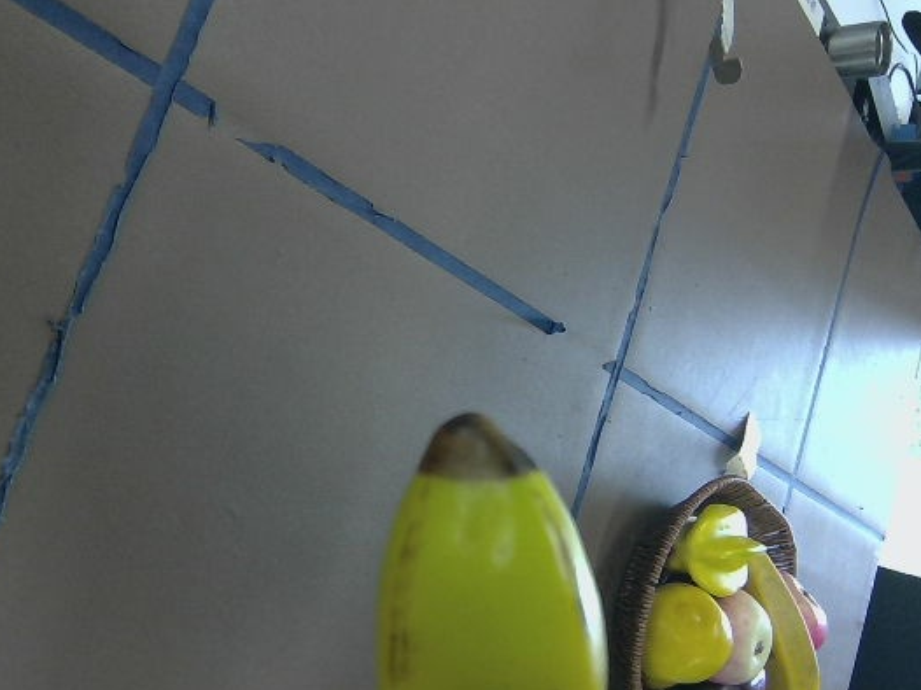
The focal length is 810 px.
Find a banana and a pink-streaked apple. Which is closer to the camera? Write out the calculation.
Banana: at (492, 636), depth ≈ 11.6 cm
Pink-streaked apple: at (753, 631), depth ≈ 64.8 cm
Depths: 11.6 < 64.8
Closer: banana
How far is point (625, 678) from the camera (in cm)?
60.3
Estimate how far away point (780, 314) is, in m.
0.804
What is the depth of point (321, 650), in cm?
43.6
